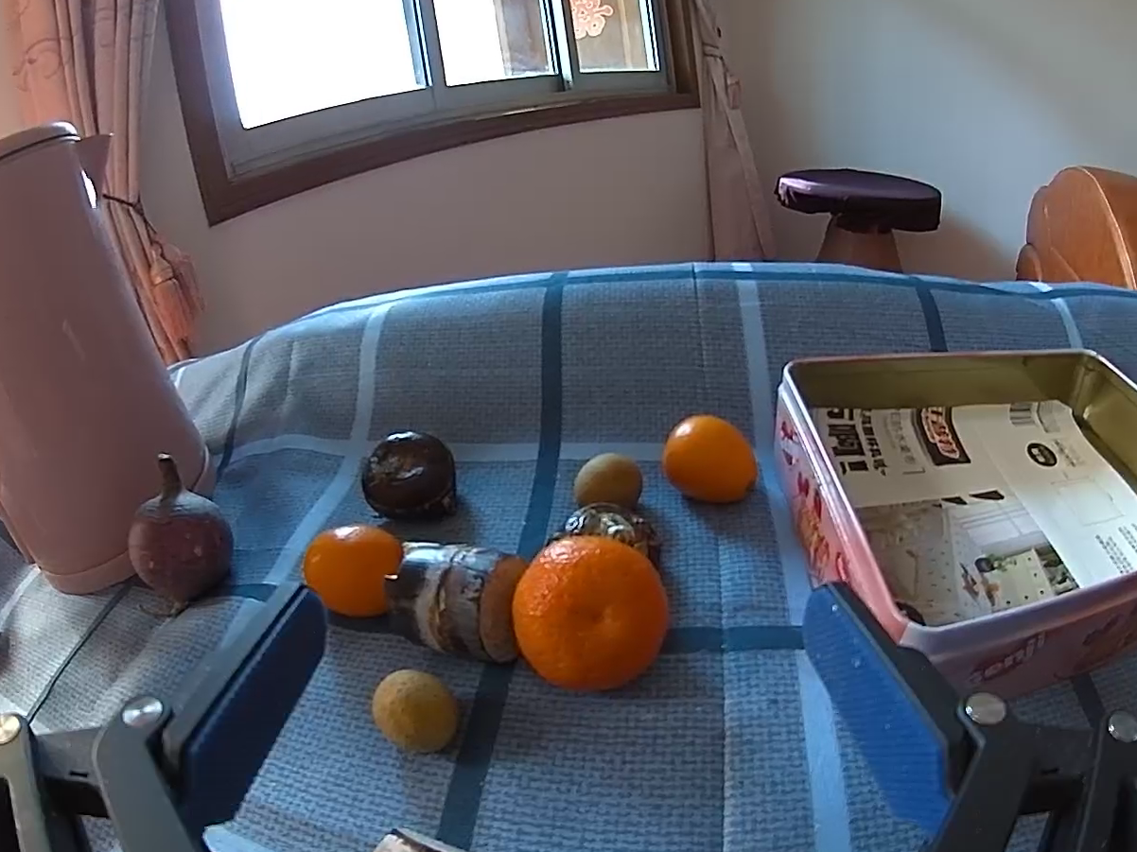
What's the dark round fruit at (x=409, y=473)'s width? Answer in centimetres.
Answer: 4 centimetres.
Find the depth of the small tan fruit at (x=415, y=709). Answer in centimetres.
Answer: 15 centimetres.
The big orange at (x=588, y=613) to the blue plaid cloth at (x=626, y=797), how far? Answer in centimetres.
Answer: 6 centimetres.
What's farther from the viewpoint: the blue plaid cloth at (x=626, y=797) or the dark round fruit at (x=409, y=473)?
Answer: The dark round fruit.
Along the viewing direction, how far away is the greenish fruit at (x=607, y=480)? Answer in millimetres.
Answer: 233 millimetres.
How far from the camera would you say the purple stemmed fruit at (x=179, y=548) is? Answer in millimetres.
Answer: 202 millimetres.
